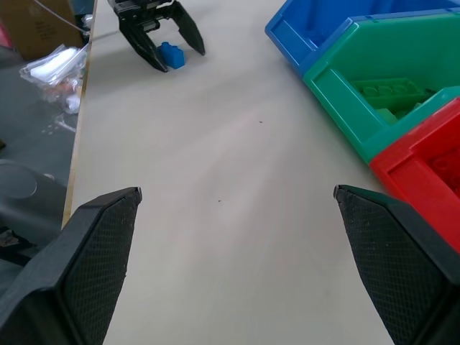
camera to the red block at [417, 168] distance pls
Round it. Maybe 7 inches.
Give me the width of the blue block at [173, 57], please. Round it. Something like 1 inch.
How far does the blue block at [173, 57] lie from the point of view of this shot? Round it. 13 inches or so.
